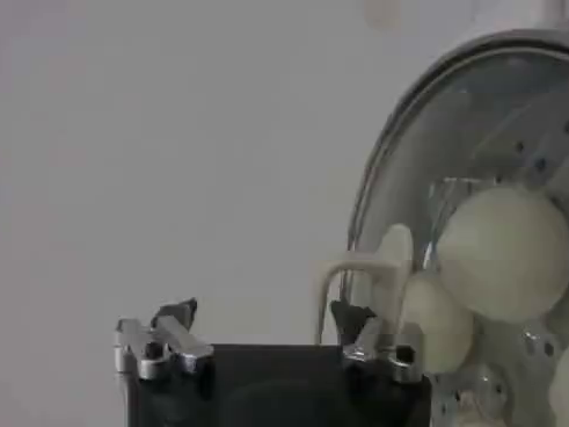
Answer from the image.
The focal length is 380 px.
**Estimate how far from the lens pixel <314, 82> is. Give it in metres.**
0.516

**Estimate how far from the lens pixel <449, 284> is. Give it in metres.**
0.250

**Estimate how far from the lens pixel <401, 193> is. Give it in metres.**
0.309

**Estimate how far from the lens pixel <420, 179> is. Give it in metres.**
0.302

